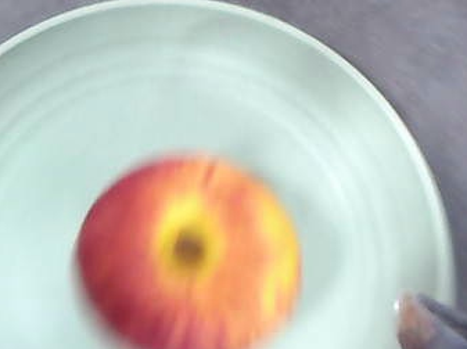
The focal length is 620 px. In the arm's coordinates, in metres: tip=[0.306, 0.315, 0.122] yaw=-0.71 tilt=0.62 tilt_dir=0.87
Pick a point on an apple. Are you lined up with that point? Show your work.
Apple: pixel (189, 251)
Where the gripper would land if lowered straight down: (184, 314)
Error right in the image ≈ 0.001 m
Error up in the image ≈ 0.017 m
Image right, in the arm's axes = (cos(yaw), sin(yaw)) = (cos(-0.71), sin(-0.71)) = (0.758, -0.652)
Image up, in the arm's axes = (-sin(yaw), cos(yaw)) = (0.652, 0.758)
Move = error right × image right + error up × image up = 0.001 × (0.758, -0.652) + 0.017 × (0.652, 0.758) = (0.012, 0.012) m
Target = tip + move = (0.306, 0.315) + (0.012, 0.012) = (0.318, 0.327) m
Length of the move = √(0.012² + 0.012²) = 0.017 m
Lined up (within 0.02 m)? 0.017 < 0.02, so yes
